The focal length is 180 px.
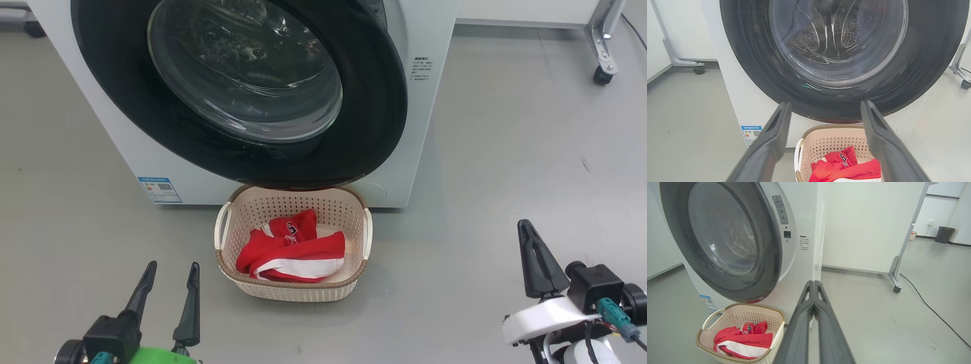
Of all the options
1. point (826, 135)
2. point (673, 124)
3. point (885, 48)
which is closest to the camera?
point (885, 48)

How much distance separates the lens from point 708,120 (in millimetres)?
775

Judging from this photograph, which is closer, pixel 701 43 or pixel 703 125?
pixel 703 125

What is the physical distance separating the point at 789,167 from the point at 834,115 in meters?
0.26

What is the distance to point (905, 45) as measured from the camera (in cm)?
37.0

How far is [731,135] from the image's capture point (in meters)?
0.71

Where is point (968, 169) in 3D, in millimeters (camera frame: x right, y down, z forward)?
(521, 262, 553)

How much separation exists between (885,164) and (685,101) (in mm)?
1024

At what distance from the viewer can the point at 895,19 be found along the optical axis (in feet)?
1.21

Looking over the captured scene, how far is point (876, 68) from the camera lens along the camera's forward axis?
424 mm

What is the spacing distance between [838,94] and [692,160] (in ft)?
1.74

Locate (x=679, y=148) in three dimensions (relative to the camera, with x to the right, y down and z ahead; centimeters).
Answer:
(-44.9, 20.1, 66.4)

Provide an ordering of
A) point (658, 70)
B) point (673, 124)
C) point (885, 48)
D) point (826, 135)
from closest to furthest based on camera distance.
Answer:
point (885, 48) < point (826, 135) < point (673, 124) < point (658, 70)

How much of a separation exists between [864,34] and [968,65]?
4.296 ft

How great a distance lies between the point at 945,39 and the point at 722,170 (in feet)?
2.23

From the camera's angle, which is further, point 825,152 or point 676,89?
point 676,89

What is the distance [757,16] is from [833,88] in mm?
242

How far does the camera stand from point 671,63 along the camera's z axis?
114.1 centimetres

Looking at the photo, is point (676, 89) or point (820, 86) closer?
point (820, 86)

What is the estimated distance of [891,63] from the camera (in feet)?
1.30

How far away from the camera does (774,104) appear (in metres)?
0.51

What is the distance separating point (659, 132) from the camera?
2.383 feet

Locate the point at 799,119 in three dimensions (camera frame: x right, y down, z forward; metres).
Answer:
(-0.027, 0.087, 0.544)
